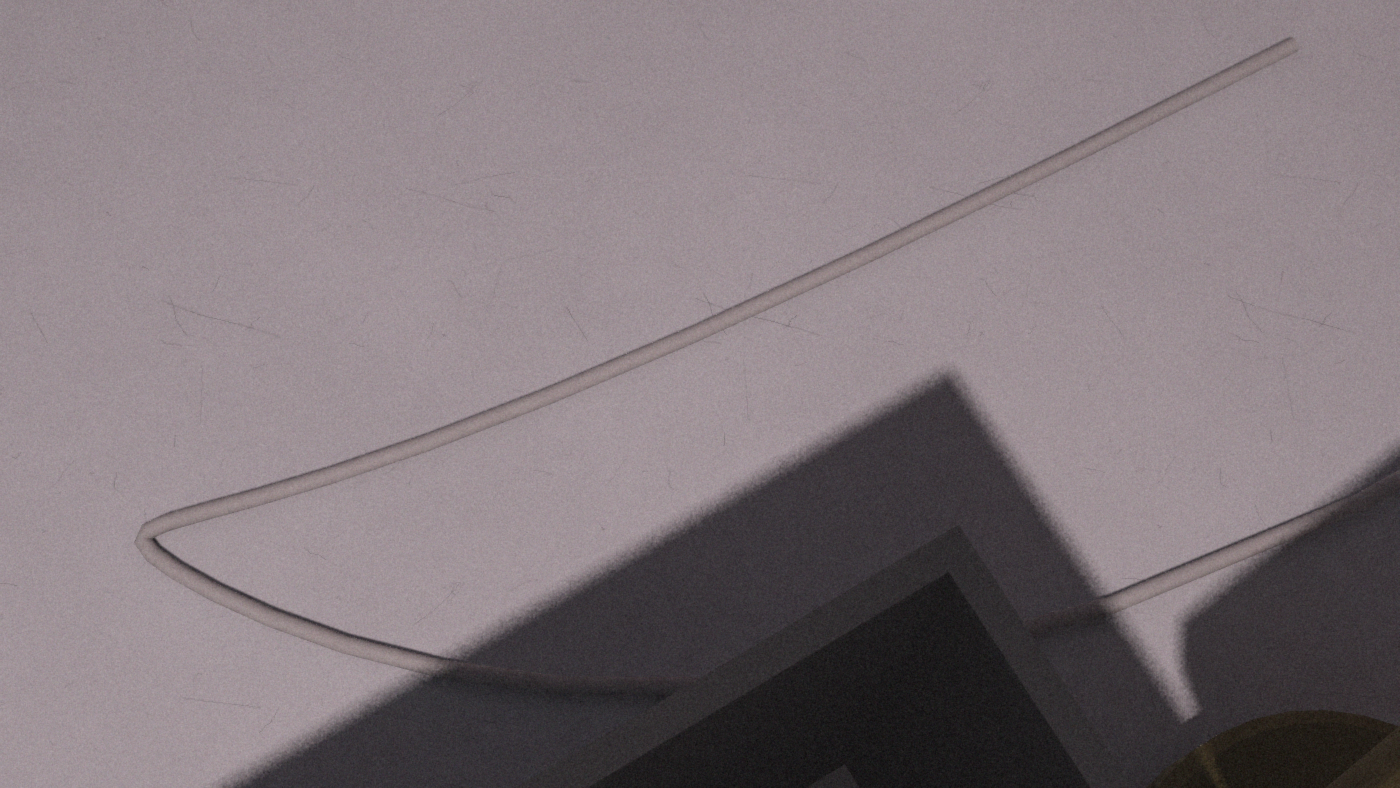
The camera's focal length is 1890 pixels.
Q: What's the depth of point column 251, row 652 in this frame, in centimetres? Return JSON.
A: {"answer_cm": 53.2}
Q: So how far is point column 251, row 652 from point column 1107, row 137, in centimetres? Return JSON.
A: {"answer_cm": 29.8}
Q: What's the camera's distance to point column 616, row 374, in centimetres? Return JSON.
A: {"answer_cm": 55.7}
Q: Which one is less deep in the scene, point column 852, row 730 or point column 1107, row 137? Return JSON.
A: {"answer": "point column 852, row 730"}
